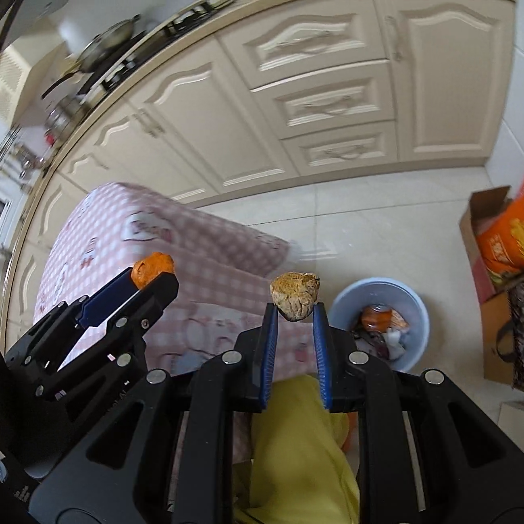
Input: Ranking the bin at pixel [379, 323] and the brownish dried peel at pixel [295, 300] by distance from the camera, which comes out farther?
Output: The bin, by depth.
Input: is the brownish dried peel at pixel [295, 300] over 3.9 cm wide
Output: No.
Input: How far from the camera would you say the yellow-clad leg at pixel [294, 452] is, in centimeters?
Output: 27.6 cm.
